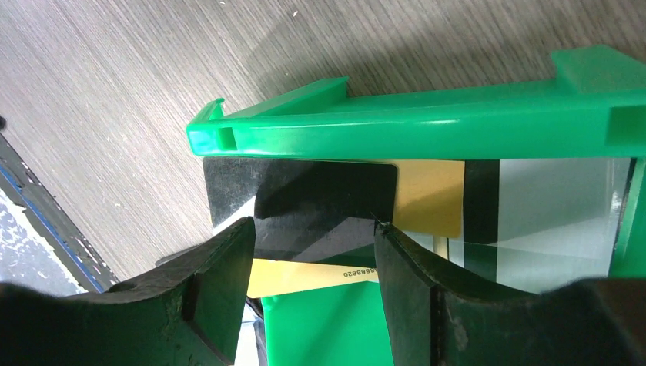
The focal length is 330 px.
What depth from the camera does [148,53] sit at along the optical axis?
20.5cm

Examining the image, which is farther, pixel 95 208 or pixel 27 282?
pixel 27 282

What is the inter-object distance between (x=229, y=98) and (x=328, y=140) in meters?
0.130

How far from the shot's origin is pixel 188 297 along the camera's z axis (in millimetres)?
75

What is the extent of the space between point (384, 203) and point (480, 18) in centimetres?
7.8

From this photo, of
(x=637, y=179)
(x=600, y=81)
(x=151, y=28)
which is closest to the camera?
(x=600, y=81)

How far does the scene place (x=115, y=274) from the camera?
385mm

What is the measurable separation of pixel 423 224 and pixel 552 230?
1.77 inches

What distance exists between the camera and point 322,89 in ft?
0.422

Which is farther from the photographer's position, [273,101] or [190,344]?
[273,101]

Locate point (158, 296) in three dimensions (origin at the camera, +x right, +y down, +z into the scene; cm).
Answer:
(-3.2, 2.2, 6.4)

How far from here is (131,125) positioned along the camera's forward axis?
24.5cm

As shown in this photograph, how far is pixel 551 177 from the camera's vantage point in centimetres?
11.2

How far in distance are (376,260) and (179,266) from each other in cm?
8.2

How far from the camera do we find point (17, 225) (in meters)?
0.458

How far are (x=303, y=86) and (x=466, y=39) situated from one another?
0.225ft

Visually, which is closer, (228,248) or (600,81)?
(600,81)

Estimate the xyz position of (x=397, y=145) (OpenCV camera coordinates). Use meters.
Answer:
(0.016, -0.008, 0.073)

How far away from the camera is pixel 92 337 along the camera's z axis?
0.048 metres

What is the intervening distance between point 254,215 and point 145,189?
0.166 meters

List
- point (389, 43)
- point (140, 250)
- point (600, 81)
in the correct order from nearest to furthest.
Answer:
point (600, 81), point (389, 43), point (140, 250)

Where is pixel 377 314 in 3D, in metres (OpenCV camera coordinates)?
(0.026, 0.063, 0.159)

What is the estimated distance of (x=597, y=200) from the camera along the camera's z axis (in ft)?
0.357
